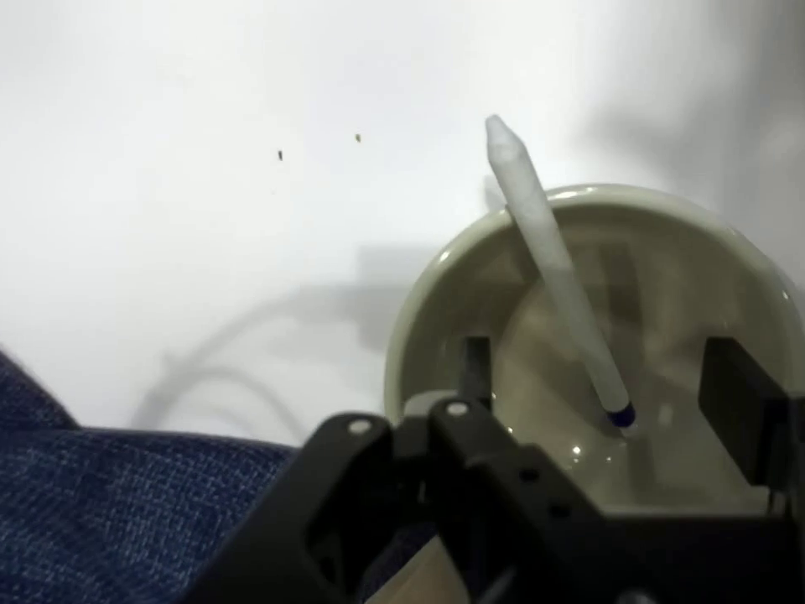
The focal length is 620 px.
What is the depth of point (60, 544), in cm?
25.0
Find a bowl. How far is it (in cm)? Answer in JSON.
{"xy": [678, 268], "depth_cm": 21.9}
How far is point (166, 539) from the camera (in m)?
0.246
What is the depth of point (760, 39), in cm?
22.1
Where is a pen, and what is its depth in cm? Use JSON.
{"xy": [558, 265], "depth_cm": 18.8}
